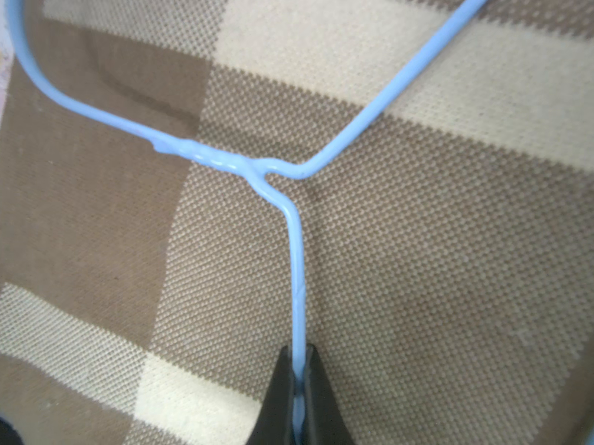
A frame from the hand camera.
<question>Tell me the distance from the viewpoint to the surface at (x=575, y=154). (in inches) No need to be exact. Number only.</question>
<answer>3</answer>
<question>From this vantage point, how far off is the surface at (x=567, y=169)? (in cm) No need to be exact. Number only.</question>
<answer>7</answer>
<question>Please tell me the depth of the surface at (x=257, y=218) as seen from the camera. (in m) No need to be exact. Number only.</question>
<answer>0.09</answer>
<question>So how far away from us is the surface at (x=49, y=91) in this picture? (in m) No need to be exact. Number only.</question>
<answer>0.10</answer>
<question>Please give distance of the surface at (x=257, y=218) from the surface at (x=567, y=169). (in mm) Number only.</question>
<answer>99</answer>
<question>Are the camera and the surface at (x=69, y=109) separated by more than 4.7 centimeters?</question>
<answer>yes</answer>
